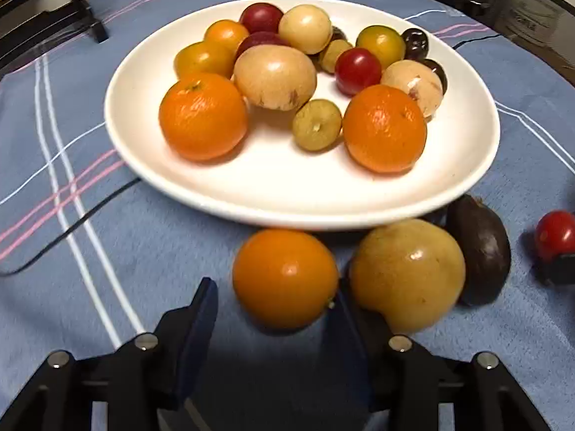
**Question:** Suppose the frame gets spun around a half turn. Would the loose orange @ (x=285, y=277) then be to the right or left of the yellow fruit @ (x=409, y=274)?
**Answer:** right

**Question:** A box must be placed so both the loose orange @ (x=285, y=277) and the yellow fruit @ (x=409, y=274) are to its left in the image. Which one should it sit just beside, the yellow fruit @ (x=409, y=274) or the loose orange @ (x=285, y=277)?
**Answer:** the yellow fruit

